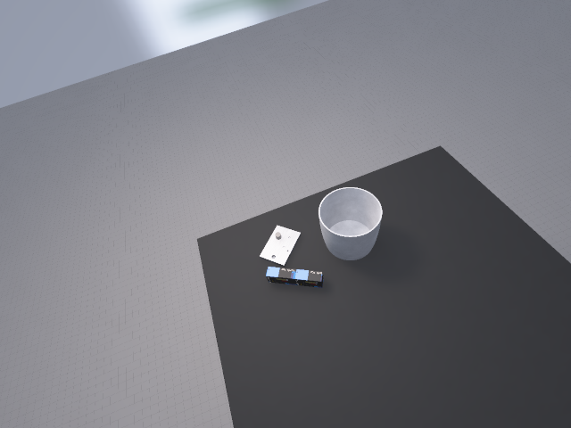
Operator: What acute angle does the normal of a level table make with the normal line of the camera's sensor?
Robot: 38°
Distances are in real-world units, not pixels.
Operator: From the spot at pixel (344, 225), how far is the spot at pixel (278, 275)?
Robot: 30.5 centimeters
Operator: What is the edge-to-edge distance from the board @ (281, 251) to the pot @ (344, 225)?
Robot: 8.4 centimeters
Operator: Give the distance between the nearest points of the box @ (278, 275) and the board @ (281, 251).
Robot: 2.5 centimeters
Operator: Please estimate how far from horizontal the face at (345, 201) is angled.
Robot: 88°
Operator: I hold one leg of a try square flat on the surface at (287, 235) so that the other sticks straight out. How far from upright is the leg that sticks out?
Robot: 0°
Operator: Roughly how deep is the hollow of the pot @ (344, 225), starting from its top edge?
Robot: 16.2 centimeters
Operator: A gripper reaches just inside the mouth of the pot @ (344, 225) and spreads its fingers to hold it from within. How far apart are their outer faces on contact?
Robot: 18.0 centimeters
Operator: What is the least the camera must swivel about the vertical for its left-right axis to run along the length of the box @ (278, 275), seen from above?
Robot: 10°
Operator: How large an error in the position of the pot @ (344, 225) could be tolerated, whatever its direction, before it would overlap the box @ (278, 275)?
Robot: 7.9 centimeters
